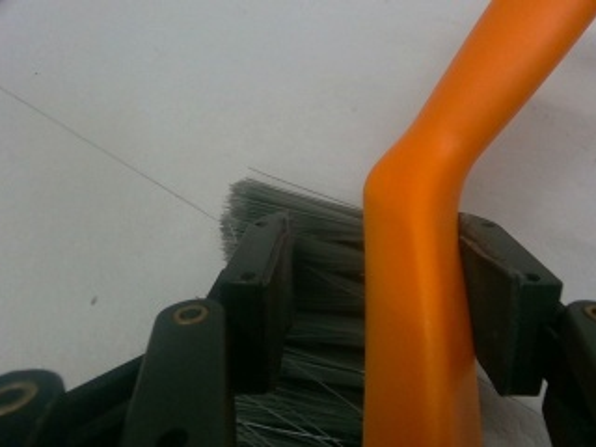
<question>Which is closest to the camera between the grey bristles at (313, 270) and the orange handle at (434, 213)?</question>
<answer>orange handle</answer>
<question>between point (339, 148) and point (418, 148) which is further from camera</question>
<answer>point (339, 148)</answer>
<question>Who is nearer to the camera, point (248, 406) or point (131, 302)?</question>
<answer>point (248, 406)</answer>
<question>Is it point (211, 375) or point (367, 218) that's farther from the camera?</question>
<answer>point (367, 218)</answer>
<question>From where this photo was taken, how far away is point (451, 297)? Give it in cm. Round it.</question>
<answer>8</answer>
